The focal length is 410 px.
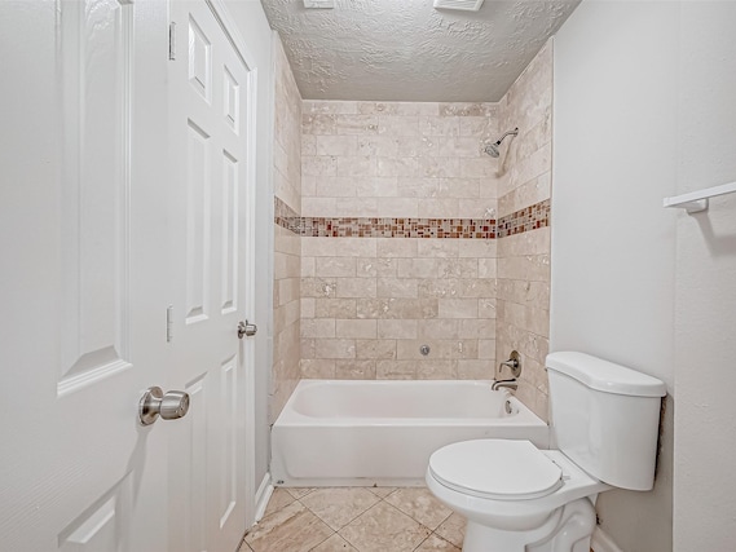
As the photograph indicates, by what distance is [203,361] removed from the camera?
1.28 metres

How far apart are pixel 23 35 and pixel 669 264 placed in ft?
5.43

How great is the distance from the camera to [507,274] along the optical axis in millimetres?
2733

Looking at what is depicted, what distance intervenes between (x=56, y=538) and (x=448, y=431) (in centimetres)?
189

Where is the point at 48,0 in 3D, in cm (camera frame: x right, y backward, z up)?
(-39, -51, 34)

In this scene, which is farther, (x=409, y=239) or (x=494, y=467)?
(x=409, y=239)

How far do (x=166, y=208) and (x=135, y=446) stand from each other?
446 millimetres

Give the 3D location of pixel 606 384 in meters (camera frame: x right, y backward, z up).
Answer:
(0.81, -1.41, -0.37)

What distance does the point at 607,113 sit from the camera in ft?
5.59

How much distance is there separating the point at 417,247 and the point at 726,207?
210 centimetres

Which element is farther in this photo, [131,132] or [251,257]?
[251,257]

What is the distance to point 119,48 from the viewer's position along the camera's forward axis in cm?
68

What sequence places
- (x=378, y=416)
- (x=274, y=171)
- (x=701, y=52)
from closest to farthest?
(x=701, y=52) → (x=274, y=171) → (x=378, y=416)

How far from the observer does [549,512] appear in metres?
1.38

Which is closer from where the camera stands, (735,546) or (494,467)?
(735,546)

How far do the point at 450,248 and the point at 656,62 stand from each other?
1.65 meters

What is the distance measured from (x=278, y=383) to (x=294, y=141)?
4.81 feet

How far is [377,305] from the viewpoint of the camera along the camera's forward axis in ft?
9.61

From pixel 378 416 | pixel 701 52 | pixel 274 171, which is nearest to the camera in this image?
pixel 701 52

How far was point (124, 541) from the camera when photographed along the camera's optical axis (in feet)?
2.30

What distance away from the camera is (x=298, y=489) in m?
2.18

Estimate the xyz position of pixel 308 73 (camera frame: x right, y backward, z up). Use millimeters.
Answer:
(-358, -2503, 1224)

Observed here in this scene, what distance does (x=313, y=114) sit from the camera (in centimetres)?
289
